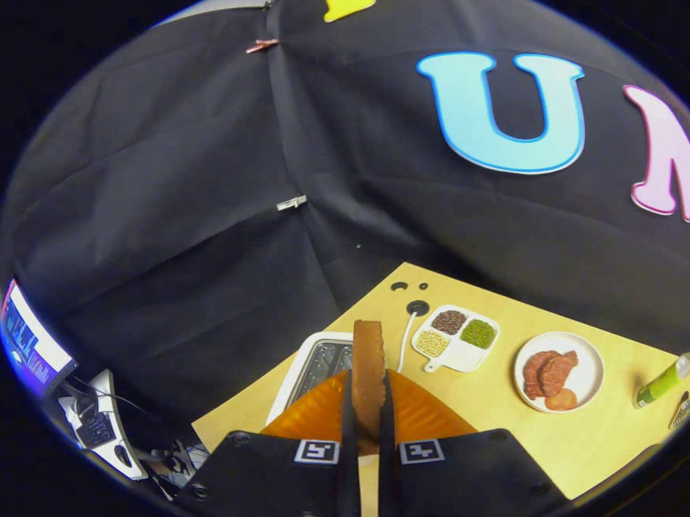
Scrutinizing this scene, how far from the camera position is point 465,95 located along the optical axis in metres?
0.36

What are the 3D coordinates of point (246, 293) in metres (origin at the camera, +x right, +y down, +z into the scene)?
(-0.350, 0.134, 0.859)

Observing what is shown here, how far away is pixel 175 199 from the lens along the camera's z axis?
638 millimetres

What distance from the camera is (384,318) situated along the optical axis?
1.953 ft

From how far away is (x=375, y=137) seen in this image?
0.62 metres

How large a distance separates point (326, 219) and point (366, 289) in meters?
0.37

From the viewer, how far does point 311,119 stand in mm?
743

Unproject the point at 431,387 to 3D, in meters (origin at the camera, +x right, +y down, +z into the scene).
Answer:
(0.152, 0.271, 0.394)

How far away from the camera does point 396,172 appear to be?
644 millimetres

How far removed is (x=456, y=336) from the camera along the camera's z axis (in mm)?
468

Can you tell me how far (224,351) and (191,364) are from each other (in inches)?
5.95

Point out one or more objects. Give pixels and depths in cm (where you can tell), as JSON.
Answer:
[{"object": "lit monitor", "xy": [30, 344]}, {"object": "table", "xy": [593, 444]}, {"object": "metal tray", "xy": [316, 364], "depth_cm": 33.2}, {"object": "round plate", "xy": [558, 370], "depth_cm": 29.8}, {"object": "green bottle", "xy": [669, 377]}, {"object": "keyboard", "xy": [95, 429]}]

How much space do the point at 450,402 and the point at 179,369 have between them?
0.89 meters

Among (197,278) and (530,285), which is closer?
(530,285)

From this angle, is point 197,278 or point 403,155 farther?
point 197,278

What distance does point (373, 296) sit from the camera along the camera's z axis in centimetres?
68.3

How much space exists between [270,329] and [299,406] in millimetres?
905

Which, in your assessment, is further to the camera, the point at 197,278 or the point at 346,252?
the point at 346,252
